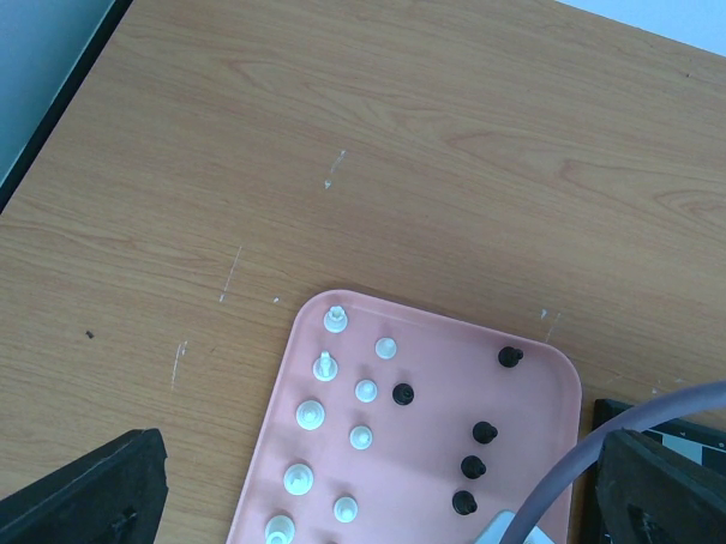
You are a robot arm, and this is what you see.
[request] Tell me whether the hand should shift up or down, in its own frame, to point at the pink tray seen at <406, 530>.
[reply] Shift down.
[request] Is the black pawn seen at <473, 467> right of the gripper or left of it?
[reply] For the black pawn seen at <473, 467>, it's right.
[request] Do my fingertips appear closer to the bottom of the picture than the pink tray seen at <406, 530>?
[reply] Nope.
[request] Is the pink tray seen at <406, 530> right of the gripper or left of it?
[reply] For the pink tray seen at <406, 530>, it's right.
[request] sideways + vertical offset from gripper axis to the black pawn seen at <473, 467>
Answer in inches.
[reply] You'd move 2.5 inches right and 7.0 inches down.
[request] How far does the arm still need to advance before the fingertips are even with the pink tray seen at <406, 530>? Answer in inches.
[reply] About 5.7 inches along the axis.
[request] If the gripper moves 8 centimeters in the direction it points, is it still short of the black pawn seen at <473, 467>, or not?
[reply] yep
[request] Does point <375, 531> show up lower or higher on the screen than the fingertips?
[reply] In the picture, point <375, 531> appears lower than the fingertips.
